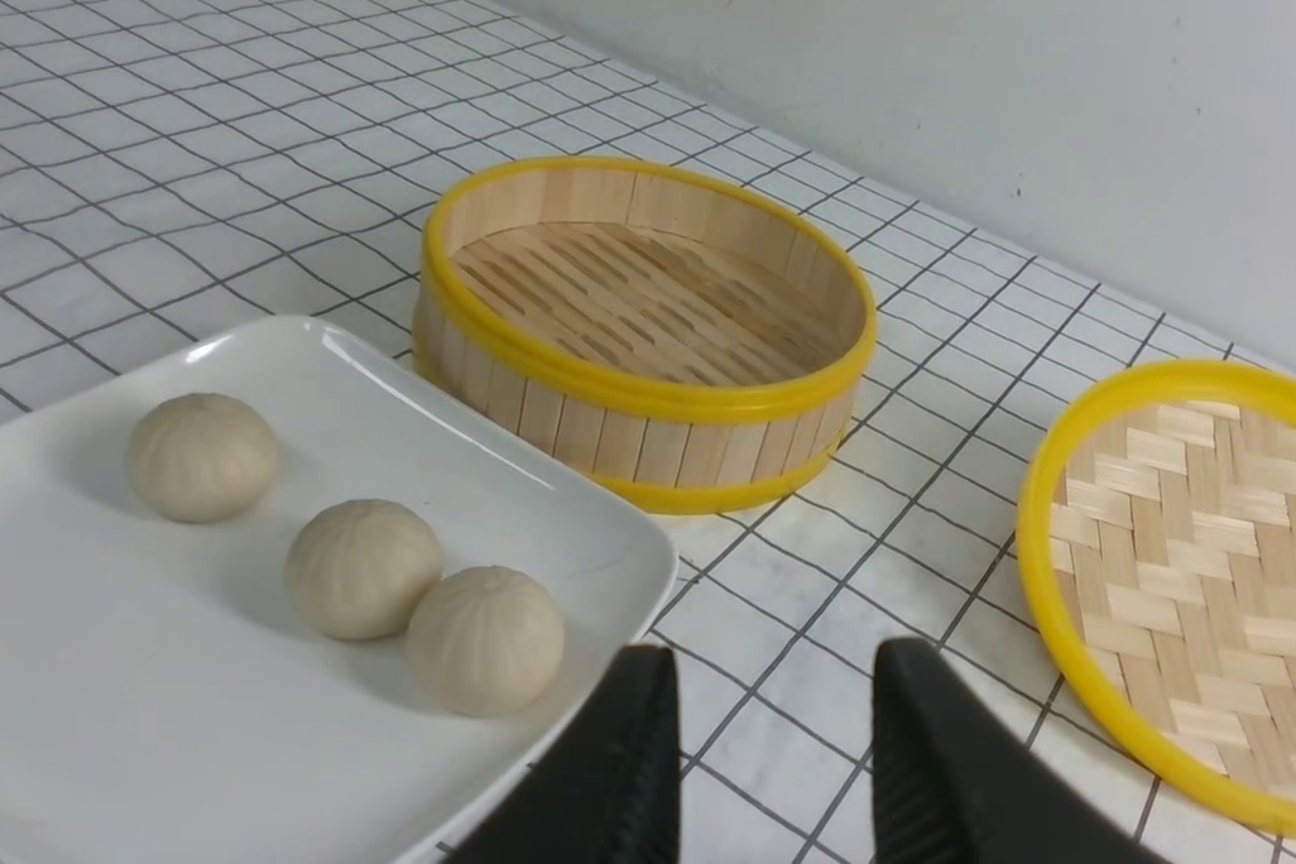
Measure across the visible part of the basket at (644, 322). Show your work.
Physical size ≈ 22.3 cm
Edge pixels: (441, 200), (841, 432)
Apparent size = √((841 − 441)² + (432 − 200)²) = 462 px
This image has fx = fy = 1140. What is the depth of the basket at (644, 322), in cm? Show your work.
Distance from the camera = focal length × physical size ÷ apparent size = 1140 × 22.3 ÷ 462 = 55.0 cm
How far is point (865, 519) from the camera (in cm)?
53.2
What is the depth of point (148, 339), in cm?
52.7
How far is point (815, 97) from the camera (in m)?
0.873
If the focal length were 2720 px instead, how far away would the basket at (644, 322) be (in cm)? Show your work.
Distance from the camera = focal length × physical size ÷ apparent size = 2720 × 22.3 ÷ 462 = 131.3 cm
